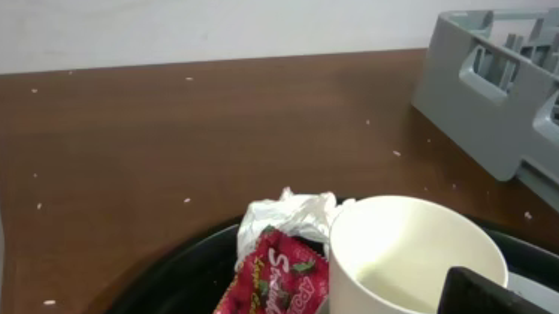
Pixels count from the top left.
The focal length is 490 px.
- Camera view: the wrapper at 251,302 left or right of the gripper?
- right
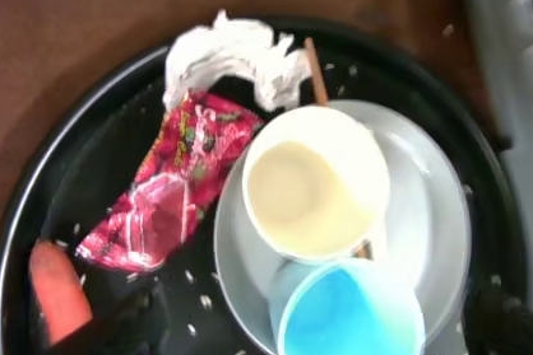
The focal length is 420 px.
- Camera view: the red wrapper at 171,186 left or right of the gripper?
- left
